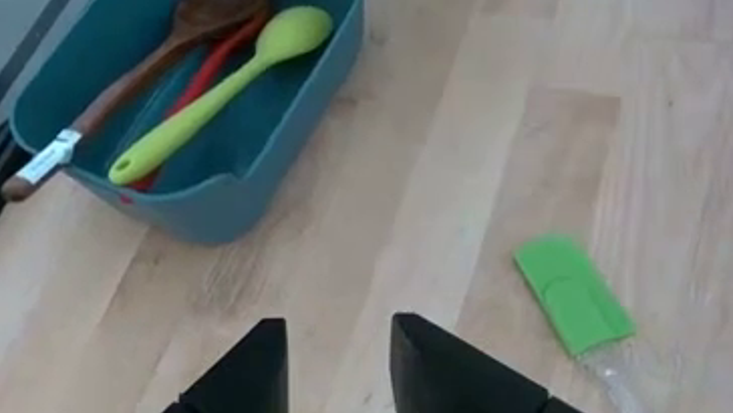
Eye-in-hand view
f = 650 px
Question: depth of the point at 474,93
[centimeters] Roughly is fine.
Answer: 39

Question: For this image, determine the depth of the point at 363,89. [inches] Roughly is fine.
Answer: 16

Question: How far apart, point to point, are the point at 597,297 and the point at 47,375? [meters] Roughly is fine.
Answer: 0.29

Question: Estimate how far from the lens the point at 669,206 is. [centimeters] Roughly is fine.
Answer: 34

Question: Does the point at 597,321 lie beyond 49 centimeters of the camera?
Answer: No

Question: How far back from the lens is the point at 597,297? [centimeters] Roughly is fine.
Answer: 32

